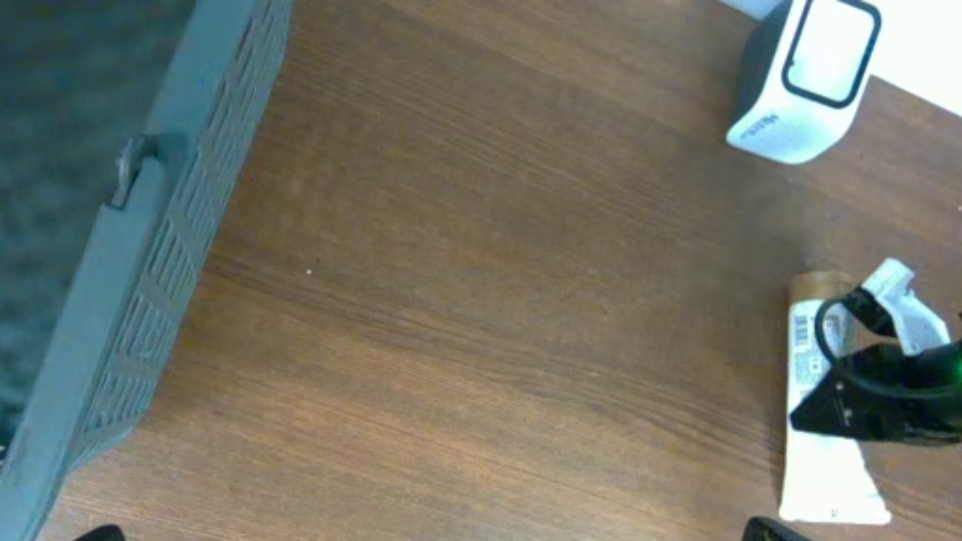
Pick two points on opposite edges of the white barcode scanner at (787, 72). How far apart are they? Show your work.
Actual span ≈ 10.4 cm
Edge pixels: (743, 61), (863, 92)
Span in pixels = √((863 − 743)² + (92 − 61)²) = 124 px
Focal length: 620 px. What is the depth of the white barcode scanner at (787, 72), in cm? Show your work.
Depth = focal length × actual span / span in pixels = 620 × 10.4 / 124 = 52.0 cm
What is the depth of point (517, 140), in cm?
53.0
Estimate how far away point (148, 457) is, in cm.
43.7
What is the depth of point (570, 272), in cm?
52.4
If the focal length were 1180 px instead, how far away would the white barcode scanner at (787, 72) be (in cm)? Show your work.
Depth = focal length × actual span / span in pixels = 1180 × 10.4 / 124 = 99.0 cm
